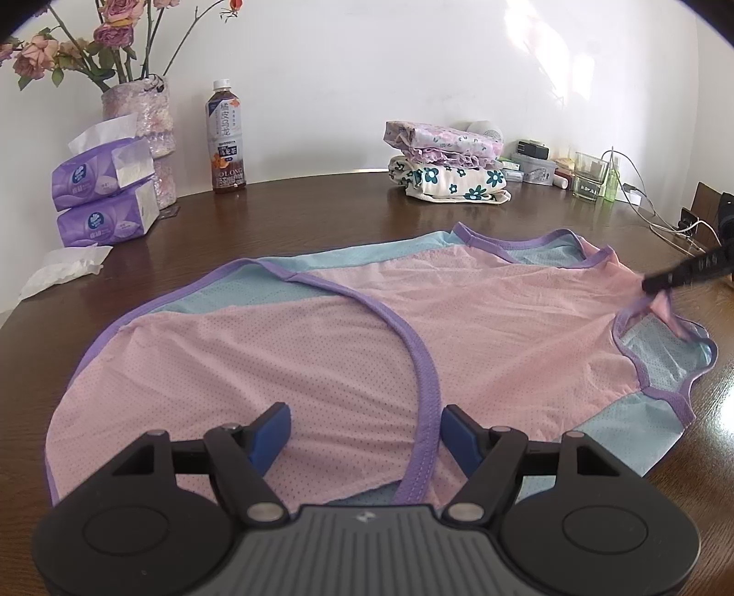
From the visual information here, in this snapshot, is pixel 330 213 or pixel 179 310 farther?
pixel 330 213

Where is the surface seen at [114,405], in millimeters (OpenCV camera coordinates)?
(-151, 44, 160)

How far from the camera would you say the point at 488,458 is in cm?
8.1

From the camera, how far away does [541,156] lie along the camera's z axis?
666 millimetres

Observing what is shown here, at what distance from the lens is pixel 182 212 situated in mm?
461

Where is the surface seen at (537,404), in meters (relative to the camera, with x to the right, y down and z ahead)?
(0.097, 0.041, 0.173)

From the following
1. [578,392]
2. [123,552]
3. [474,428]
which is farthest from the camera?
[578,392]

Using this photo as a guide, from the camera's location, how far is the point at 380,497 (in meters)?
0.134

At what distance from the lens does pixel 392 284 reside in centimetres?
27.0

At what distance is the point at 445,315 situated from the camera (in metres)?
0.238

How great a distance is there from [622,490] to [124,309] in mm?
339

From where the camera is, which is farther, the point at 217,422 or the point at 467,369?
the point at 467,369

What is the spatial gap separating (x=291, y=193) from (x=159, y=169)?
0.240 m

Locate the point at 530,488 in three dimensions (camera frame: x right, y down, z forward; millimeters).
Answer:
(75, 72, 131)

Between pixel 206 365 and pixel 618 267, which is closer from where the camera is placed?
pixel 206 365

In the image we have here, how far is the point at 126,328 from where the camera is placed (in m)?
0.215

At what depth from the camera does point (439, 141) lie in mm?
430

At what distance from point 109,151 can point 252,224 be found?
0.224 m

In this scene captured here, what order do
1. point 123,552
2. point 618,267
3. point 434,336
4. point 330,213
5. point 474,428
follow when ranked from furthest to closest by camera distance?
point 330,213 > point 618,267 > point 434,336 > point 474,428 > point 123,552

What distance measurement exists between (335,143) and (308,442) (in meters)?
0.620

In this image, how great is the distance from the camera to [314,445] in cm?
15.3

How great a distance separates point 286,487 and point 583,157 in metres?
0.897

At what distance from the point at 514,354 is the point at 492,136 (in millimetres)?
607
